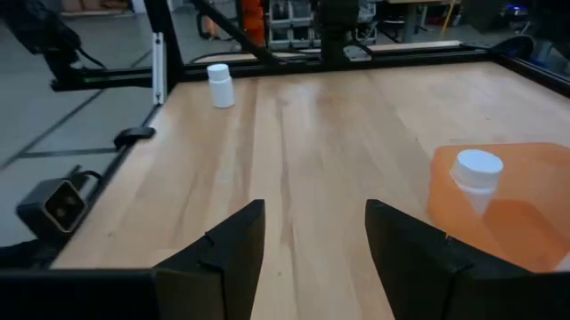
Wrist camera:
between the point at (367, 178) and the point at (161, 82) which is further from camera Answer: the point at (161, 82)
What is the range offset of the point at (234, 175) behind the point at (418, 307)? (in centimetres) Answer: 29.4 centimeters
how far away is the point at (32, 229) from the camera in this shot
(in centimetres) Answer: 27.3 centimeters
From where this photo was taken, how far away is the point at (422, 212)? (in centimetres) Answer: 30.0 centimeters
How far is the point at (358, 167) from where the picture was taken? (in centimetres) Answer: 36.5 centimeters
